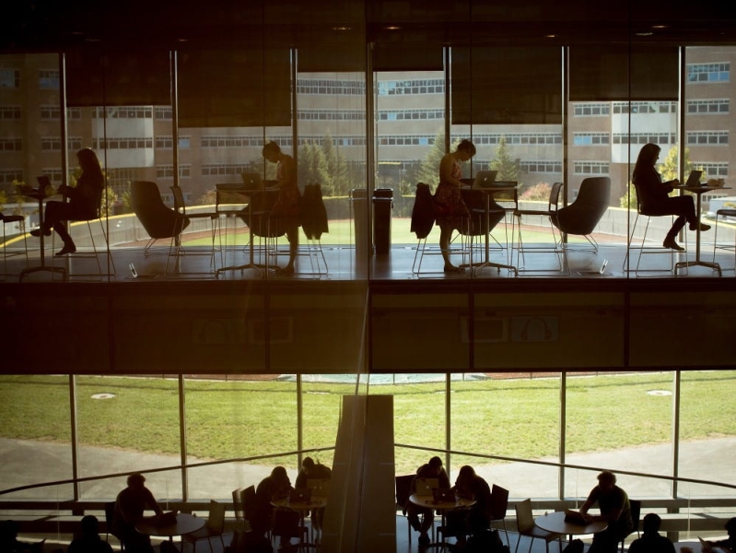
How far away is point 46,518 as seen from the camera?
337 mm

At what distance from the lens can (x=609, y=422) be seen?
21656mm

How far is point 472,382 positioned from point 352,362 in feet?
69.6

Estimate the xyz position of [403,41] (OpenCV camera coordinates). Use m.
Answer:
(0.49, -3.25, 12.10)

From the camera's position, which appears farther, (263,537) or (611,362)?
(611,362)

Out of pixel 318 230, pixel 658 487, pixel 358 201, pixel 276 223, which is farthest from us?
pixel 658 487

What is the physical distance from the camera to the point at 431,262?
11219mm

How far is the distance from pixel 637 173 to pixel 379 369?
3566mm

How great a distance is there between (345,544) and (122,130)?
136 cm

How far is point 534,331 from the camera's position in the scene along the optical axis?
9.96 m

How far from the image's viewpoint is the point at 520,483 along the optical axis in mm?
19094

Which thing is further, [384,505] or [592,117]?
[592,117]

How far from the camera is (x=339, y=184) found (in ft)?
7.28

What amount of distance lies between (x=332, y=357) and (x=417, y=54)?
11.2 metres

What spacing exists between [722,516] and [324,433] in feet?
45.8

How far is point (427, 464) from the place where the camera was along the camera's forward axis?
9.08 m

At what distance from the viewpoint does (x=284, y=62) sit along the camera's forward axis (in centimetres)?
67

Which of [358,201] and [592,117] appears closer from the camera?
[358,201]

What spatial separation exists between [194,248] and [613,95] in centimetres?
1214

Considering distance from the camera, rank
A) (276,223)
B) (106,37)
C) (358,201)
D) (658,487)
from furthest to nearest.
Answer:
(658,487) > (358,201) > (276,223) > (106,37)

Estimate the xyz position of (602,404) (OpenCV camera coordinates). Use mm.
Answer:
(5951, 3232, 22109)

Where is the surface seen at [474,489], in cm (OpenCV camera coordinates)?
(112, 224, 916)

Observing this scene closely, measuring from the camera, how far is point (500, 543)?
27.1ft
